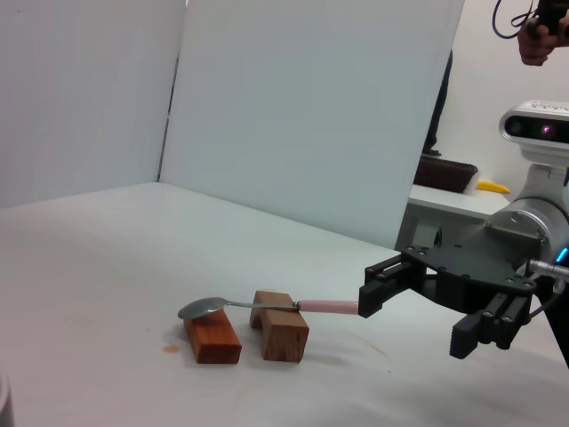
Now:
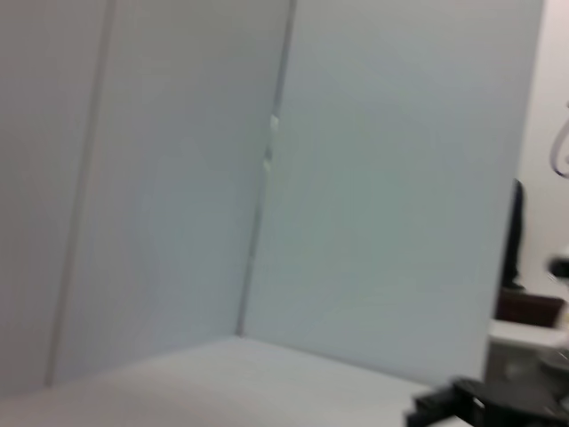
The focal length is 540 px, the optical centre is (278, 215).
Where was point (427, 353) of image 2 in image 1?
[356, 213]
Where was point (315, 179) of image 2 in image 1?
[255, 22]
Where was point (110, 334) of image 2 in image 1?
[20, 178]
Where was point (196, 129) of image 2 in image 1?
out of view
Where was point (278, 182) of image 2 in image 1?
[214, 24]
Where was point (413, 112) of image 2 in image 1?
out of view
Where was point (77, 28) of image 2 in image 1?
out of view
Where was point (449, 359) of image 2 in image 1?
[376, 219]
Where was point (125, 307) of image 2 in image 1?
[37, 149]
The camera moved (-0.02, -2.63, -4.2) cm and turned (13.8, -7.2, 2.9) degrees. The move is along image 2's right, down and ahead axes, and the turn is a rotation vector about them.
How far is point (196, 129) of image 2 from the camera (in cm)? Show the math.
In image 1: out of view, so can't triangulate
Estimated depth ≈ 78.9 cm
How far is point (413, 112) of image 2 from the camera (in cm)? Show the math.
In image 1: out of view, so can't triangulate
Estimated depth ≈ 87.2 cm
